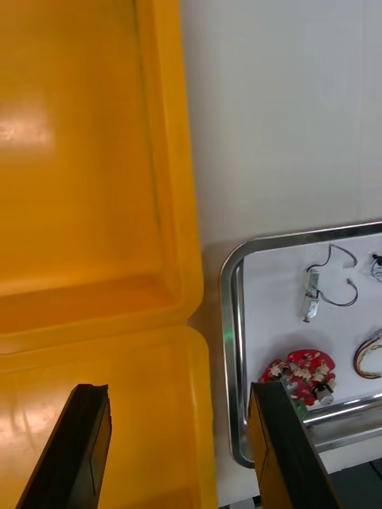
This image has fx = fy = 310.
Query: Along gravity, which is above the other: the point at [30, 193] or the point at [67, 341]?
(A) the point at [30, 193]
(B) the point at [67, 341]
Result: B
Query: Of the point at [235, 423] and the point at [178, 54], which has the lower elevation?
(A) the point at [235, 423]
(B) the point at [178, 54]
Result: A
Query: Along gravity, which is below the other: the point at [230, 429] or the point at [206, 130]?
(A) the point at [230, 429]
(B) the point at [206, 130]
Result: B
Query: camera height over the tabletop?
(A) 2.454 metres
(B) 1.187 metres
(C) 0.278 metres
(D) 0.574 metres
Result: C
